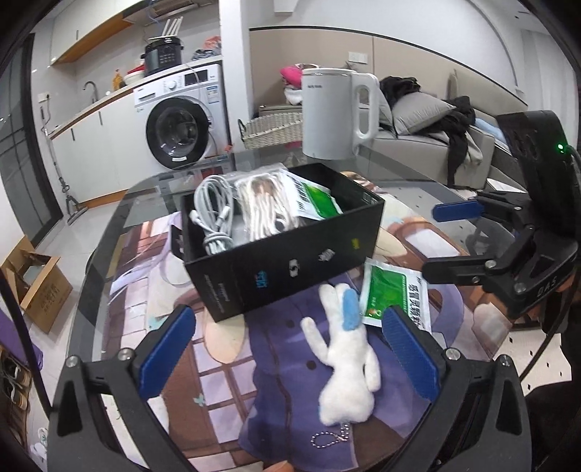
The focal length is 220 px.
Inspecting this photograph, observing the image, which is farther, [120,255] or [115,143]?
[115,143]

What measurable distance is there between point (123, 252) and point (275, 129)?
95.4 cm

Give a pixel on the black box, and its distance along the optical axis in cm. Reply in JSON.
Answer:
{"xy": [291, 250], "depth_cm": 17.1}

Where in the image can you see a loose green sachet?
(396, 301)

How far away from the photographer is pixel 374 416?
111mm

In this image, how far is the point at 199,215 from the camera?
0.658ft

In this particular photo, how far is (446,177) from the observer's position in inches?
48.73

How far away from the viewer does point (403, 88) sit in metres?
1.139

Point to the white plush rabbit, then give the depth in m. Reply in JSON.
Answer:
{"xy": [345, 357], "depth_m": 0.134}

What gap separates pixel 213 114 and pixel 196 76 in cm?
28.3

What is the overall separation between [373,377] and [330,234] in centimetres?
11.5

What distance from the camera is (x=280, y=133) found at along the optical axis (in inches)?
40.45

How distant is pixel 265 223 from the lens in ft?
0.647

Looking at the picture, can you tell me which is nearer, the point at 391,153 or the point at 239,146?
the point at 391,153

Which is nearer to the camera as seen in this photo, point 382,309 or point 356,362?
point 356,362

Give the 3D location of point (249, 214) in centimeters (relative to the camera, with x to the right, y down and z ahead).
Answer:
(-3.7, -2.4, 20.1)

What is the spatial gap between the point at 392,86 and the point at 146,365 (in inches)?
68.36

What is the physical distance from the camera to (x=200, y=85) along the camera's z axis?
3.267ft

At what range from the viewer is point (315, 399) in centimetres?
12.8

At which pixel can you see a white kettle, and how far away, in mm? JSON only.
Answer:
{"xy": [332, 112], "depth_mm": 431}

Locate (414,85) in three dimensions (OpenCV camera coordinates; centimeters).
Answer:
(90.2, -112.4, 111.8)

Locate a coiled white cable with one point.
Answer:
(212, 214)
